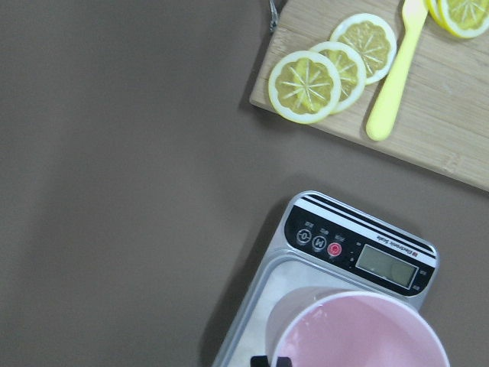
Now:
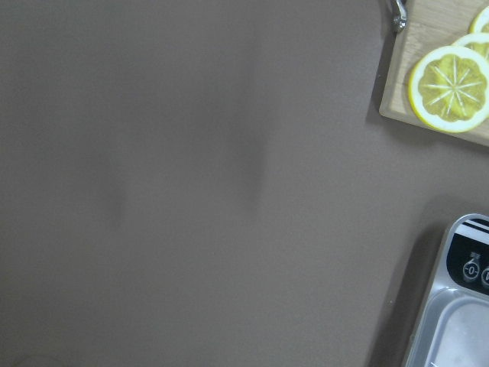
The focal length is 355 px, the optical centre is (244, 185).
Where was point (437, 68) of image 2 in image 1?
[292, 68]
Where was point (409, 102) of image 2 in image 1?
[268, 94]
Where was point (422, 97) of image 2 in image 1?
[277, 91]
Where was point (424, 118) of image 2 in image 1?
[278, 109]
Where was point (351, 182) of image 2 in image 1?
[221, 156]
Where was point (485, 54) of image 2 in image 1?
[337, 60]
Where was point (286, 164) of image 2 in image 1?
[167, 134]
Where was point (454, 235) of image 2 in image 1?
[294, 206]
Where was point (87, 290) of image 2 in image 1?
out of view
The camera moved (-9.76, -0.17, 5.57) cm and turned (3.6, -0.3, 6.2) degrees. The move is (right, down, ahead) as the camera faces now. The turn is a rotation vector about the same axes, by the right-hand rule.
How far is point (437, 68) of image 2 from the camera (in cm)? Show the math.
Same point in image 1: (292, 68)
Lens distortion: small
Corrected for the turn = (292, 68) rotated by (-3.6, 0.3, -6.2) degrees = (281, 88)
Parallax in x = 281 - 437 = -156 px
Pixels from centre = 281 - 244 = 37 px
Depth = (focal length * move right - pixels from centre * move ahead) / parallax = (355 * (-9.76) - 37 * 5.57) / (-156) = (-3464.8 - 206.09) / (-156) = -3670.89 / (-156) = 23.5 cm
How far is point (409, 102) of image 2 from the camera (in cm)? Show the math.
Same point in image 1: (268, 94)
Lens distortion: small
Corrected for the turn = (268, 94) rotated by (-3.6, 0.3, -6.2) degrees = (261, 115)
Parallax in x = 261 - 409 = -148 px
Pixels from centre = 261 - 244 = 17 px
Depth = (focal length * move right - pixels from centre * move ahead) / parallax = (355 * (-9.76) - 17 * 5.57) / (-148) = (-3464.8 - 94.69) / (-148) = -3559.49 / (-148) = 24.1 cm
